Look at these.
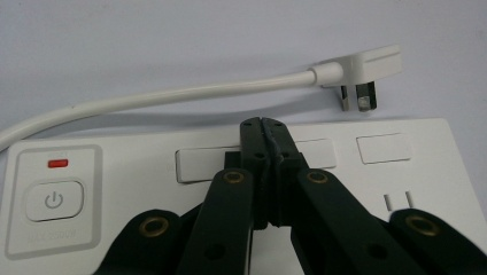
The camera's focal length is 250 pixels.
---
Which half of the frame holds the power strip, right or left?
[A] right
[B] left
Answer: B
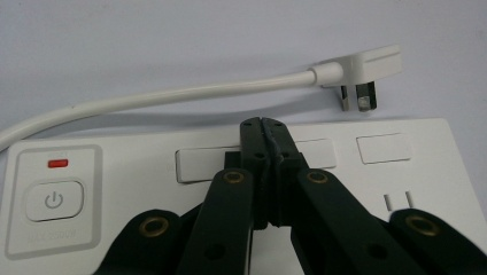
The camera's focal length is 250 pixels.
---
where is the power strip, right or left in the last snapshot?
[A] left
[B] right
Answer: A
